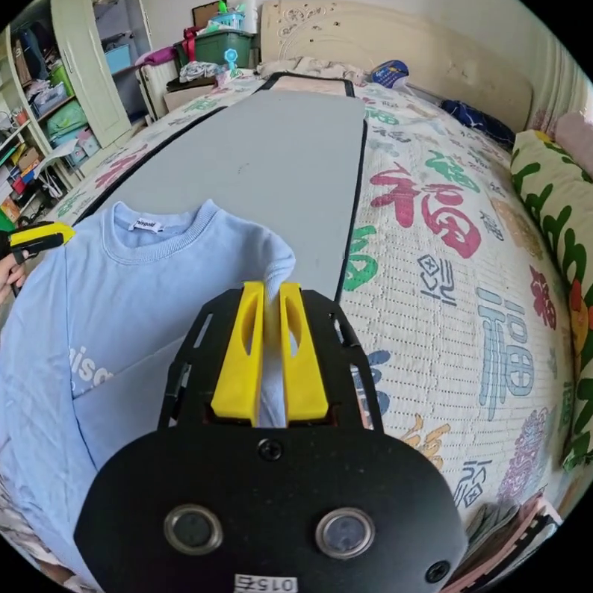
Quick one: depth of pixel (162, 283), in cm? 24.4 cm
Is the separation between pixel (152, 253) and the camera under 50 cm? yes
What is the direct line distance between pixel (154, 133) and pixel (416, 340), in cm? 105.2 cm
